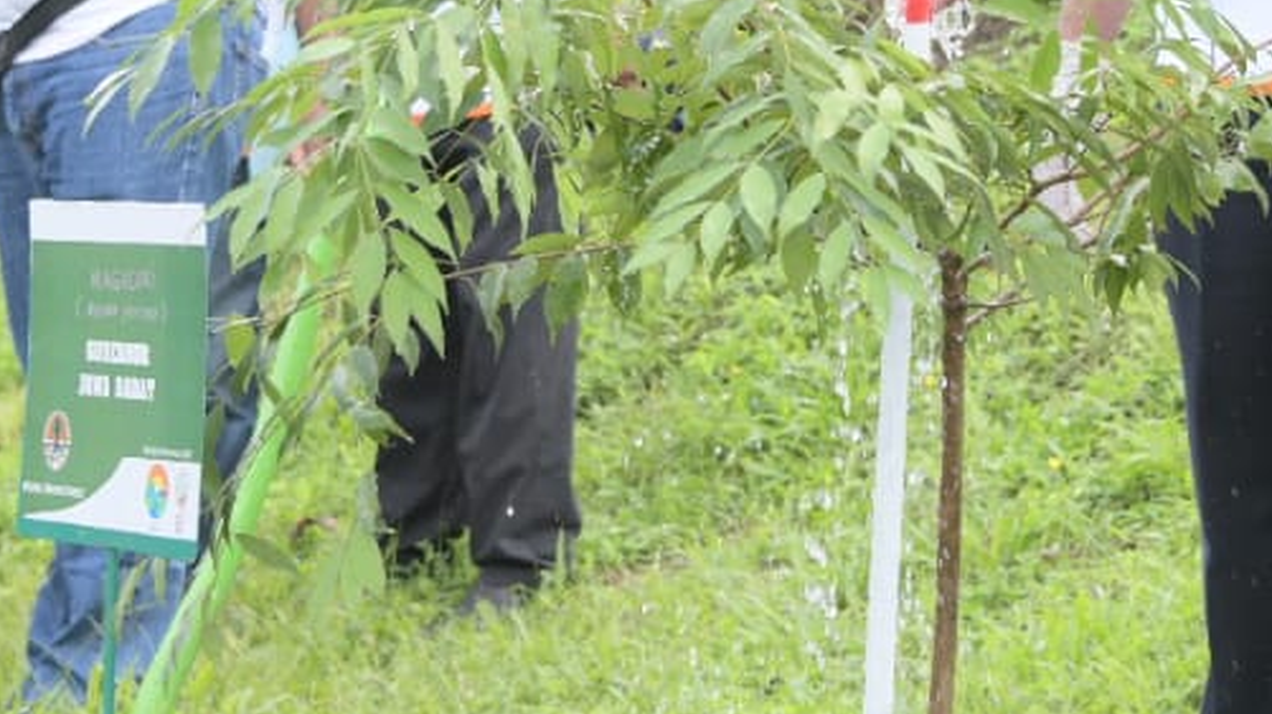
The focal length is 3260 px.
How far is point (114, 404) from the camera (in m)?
3.266
